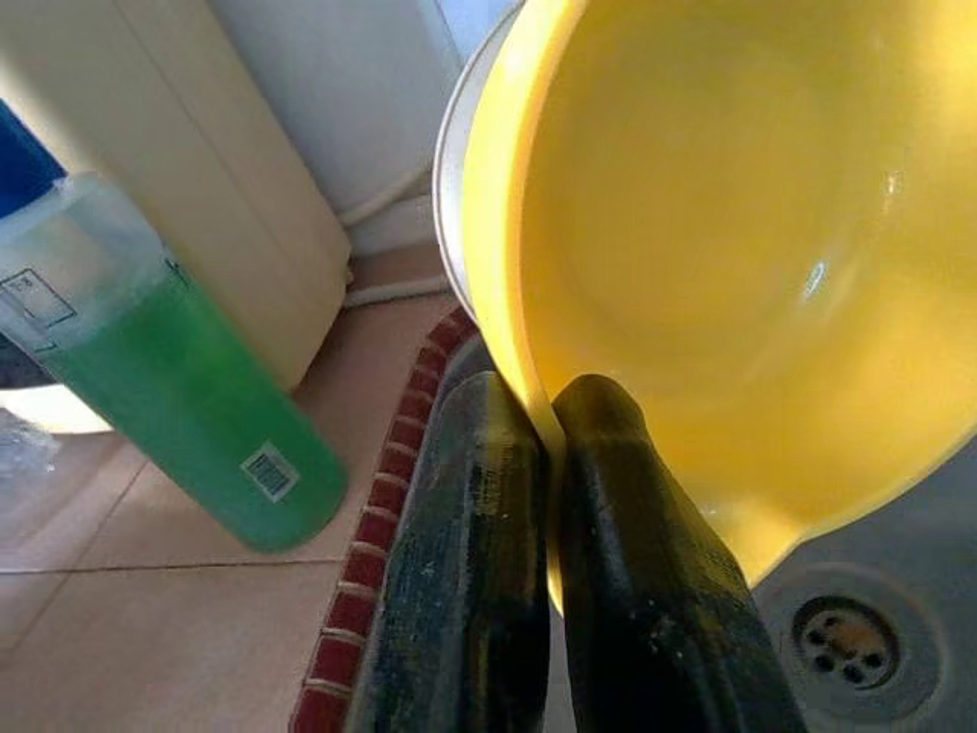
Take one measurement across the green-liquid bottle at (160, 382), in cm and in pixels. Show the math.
Actual size ≈ 17.2 cm
Opposite edges: (12, 201), (294, 547)
Size in pixels = √((294 - 12)² + (547 - 201)²) = 446 px
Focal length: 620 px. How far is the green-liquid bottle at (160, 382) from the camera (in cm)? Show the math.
Depth = focal length · actual size / size in pixels = 620 · 17.2 / 446 = 23.9 cm
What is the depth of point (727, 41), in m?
0.115
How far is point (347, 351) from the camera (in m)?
0.388
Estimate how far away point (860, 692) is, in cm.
30.6
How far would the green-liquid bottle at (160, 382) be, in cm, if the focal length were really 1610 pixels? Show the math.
Depth = focal length · actual size / size in pixels = 1610 · 17.2 / 446 = 62.1 cm
